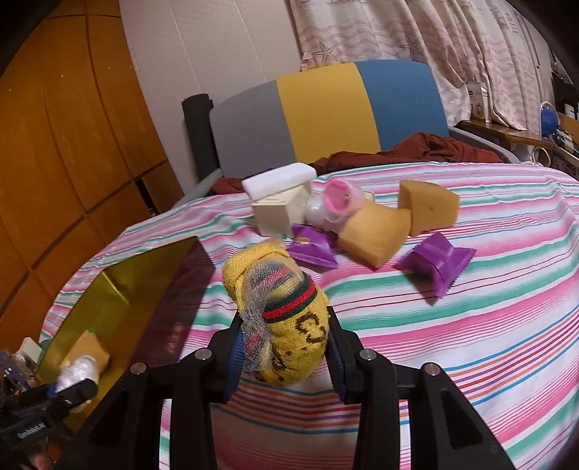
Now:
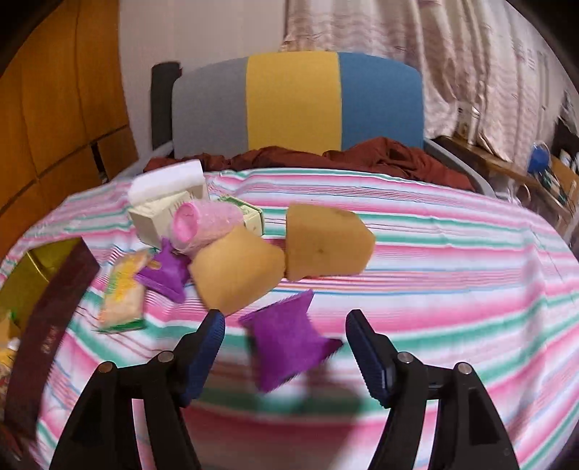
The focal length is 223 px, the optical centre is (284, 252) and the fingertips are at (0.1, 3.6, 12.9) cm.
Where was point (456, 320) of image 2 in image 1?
[523, 244]
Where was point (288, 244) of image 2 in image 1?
[411, 205]
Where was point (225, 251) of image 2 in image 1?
[369, 217]
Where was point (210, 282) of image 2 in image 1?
[370, 238]
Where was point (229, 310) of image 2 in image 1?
[383, 261]
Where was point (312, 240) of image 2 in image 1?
[426, 200]
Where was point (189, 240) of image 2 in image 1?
[342, 210]
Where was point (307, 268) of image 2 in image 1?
[423, 224]
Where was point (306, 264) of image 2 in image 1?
[423, 220]
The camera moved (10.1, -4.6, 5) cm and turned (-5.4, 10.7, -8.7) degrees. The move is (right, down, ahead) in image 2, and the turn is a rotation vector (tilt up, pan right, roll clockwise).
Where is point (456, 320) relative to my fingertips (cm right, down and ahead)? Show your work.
Same point in image 1: (523, 244)
Lens distortion: noticeable, but triangulation still works here
Without the rotation = (523, 244) rotated by (5.4, -10.7, 8.7) degrees = (448, 254)
Shift in y = 254 - 320 = -66 px
Pixels from centre = 254 - 252 = 2 px
Depth = (focal length · move down - pixels from centre · move ahead) / shift = (223 · (-4.6) - 2 · 5) / (-66) = (-1025.8 - 10) / (-66) = -1035.8 / (-66) = 15.7 cm
Right of the camera ≈ 16.3 cm
Down from the camera ≈ 6.5 cm
Offset = (right, down, depth) - fingertips = (16.3, 6.5, 15.7) - (0.1, 3.6, 12.9) = (16.2, 2.9, 2.8) cm
Between the fingers? no
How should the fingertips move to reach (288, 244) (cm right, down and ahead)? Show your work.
Same point in image 1: (411, 205)
Lens distortion: too large to triangulate
Depth by eye ≈ 17.4 cm
Right of the camera = (x - centre x) · depth / focal length = (288 - 284) · 17.4 / 223 = 0.3 cm
Down from the camera = (y - centre y) · depth / focal length = (244 - 252) · 17.4 / 223 = -0.6 cm
Offset = (right, down, depth) - fingertips = (0.3, -0.6, 17.4) - (0.1, 3.6, 12.9) = (0.2, -4.2, 4.5) cm
Between the fingers? no
